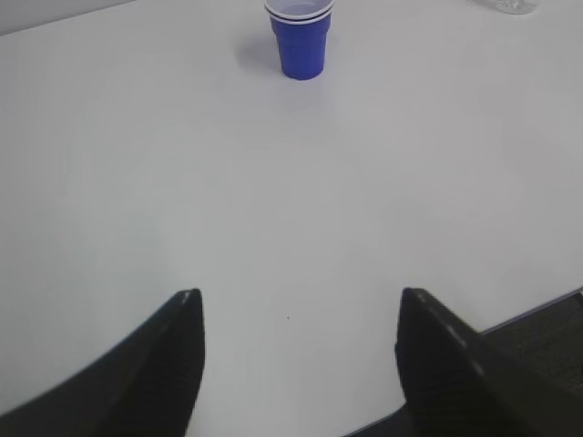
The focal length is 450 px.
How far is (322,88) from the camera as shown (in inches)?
19.96

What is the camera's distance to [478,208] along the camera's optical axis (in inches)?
16.02

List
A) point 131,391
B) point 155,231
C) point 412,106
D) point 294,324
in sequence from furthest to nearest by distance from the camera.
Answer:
1. point 412,106
2. point 155,231
3. point 294,324
4. point 131,391

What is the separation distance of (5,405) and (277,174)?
0.289m

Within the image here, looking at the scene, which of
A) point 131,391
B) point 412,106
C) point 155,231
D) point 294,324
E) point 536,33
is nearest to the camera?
point 131,391

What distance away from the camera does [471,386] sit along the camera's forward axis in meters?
0.076

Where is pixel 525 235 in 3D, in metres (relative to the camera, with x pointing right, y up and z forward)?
(0.201, -0.028, 0.389)

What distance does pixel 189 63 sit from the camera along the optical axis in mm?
545

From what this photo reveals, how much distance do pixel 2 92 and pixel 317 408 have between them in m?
0.502

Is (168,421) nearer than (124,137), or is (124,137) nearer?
(168,421)

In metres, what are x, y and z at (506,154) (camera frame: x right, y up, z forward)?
(0.209, 0.048, 0.439)

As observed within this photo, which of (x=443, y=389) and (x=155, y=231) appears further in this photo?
(x=155, y=231)

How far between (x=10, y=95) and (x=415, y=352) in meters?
0.582

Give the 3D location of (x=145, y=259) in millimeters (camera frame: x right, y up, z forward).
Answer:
(-130, -49, 398)

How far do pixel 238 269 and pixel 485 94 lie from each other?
0.324m

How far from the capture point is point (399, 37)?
547mm

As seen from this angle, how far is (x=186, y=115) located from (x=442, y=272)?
31.2cm

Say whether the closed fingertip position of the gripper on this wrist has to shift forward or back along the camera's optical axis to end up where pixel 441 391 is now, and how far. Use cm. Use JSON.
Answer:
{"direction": "back", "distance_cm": 3.1}

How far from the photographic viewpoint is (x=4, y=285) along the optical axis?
39.2 centimetres

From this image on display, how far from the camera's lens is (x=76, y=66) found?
0.554 m

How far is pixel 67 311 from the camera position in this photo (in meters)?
0.375

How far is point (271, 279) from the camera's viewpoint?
37.9 centimetres

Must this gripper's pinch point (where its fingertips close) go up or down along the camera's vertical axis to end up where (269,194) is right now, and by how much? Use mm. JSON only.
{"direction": "up", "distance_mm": 40}

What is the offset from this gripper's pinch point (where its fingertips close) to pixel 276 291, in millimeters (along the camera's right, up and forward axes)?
(-15, -42, 253)

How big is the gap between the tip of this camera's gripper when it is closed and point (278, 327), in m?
0.246

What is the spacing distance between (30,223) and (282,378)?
0.280 metres

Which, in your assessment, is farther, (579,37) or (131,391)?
(579,37)
